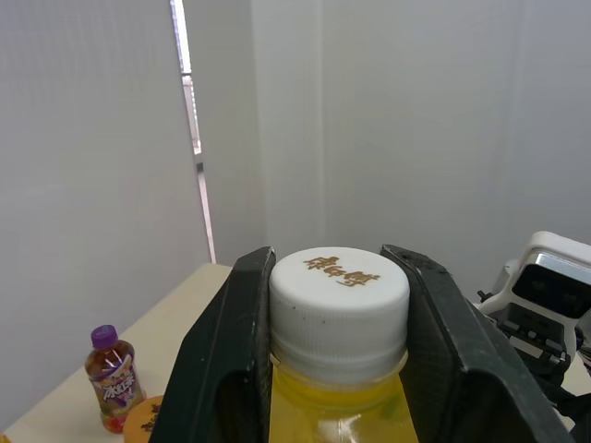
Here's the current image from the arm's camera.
Depth reading at the point at (192, 223), in meters? Answer: 0.971
which of the point at (445, 54) and the white cap located at (341, 309) does the camera see from farther away Answer: point at (445, 54)
how far between the white cap located at (341, 309) and the small purple-capped bottle located at (110, 374)
Report lengths in meters. Answer: 0.483
Need depth of the small purple-capped bottle located at (110, 374) from the camera. Report lengths in meters. Answer: 0.449
For this image, determine the depth of the point at (319, 97). Report lengths in meters. Answer: 0.978
